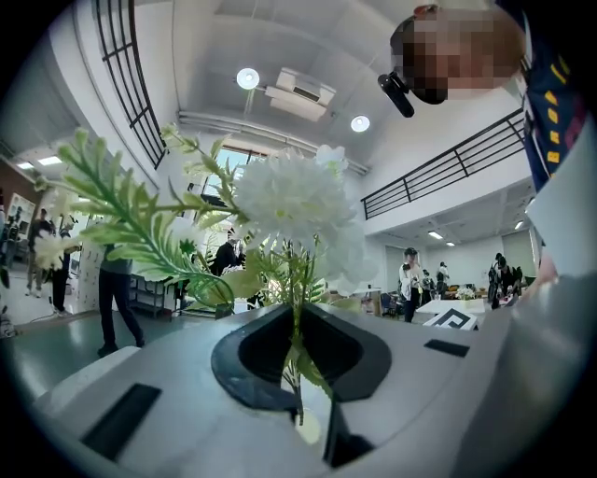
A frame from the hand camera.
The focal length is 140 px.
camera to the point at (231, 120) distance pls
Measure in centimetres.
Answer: Maybe 290.7 centimetres.
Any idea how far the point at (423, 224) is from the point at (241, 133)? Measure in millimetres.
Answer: The distance is about 6023 millimetres.
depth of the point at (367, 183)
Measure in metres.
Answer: That's 4.477 metres.
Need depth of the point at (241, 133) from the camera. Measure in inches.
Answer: 132.9 inches from the camera.
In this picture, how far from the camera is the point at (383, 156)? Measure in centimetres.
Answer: About 388.8 centimetres from the camera.
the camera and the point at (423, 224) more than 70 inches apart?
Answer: Yes
